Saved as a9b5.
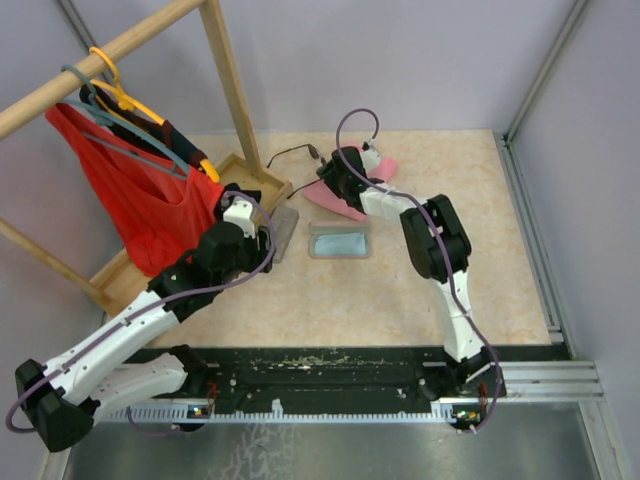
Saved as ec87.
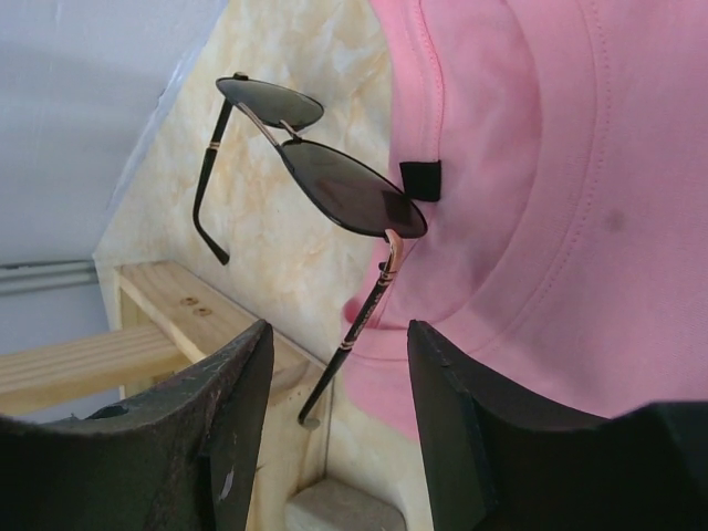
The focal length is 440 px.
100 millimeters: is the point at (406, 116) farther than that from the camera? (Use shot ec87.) Yes
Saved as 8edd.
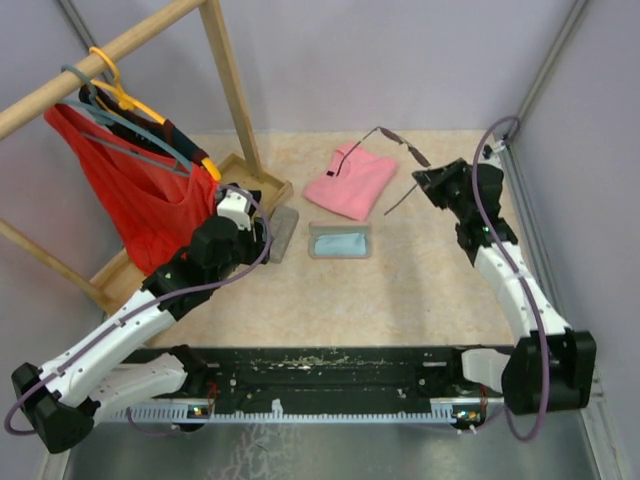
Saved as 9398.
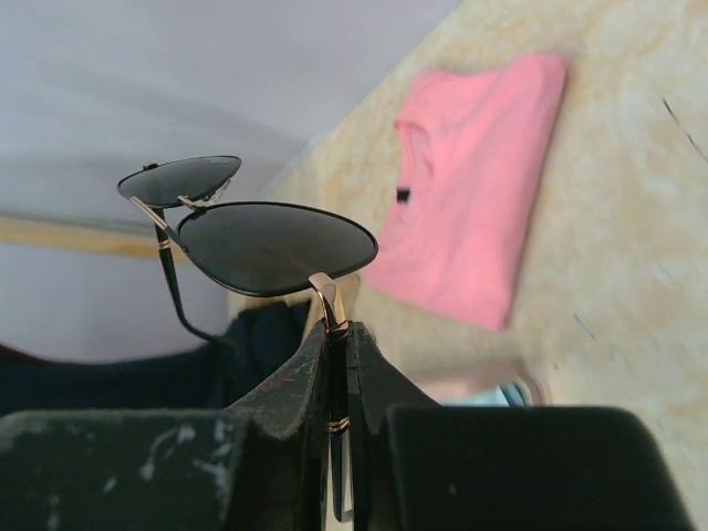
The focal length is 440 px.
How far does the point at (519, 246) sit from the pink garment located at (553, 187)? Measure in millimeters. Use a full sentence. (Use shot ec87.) The point at (519, 246) lies at a distance from the pink garment located at (553, 187) of about 21 millimeters.
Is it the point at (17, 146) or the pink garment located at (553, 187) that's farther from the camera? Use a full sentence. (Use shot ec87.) Of the point at (17, 146) and the pink garment located at (553, 187), the one with the larger depth is the point at (17, 146).
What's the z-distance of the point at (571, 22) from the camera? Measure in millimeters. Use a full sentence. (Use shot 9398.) Seen from the camera, the point at (571, 22) lies at a depth of 362 millimeters.
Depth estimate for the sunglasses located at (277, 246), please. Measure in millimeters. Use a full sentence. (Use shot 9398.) The z-distance from the camera to the sunglasses located at (277, 246) is 131 millimeters.
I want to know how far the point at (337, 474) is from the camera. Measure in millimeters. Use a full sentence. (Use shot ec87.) The point at (337, 474) appears at a camera distance of 262 millimeters.
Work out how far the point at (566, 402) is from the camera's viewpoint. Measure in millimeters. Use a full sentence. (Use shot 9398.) Seen from the camera, the point at (566, 402) lies at a depth of 329 millimeters.
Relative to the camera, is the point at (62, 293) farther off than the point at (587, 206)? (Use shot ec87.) Yes
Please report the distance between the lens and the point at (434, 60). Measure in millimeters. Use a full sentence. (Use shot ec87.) The distance between the camera and the point at (434, 60) comes out to 160 millimeters.
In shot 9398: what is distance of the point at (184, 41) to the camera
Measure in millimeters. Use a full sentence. Looking through the camera, the point at (184, 41) is about 503 millimeters away.
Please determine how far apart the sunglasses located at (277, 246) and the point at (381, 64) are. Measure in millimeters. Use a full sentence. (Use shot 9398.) The distance separating the sunglasses located at (277, 246) and the point at (381, 64) is roughly 503 millimeters.
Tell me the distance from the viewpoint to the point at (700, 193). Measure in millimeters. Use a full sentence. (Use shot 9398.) The point at (700, 193) has a depth from the camera of 275 millimeters.
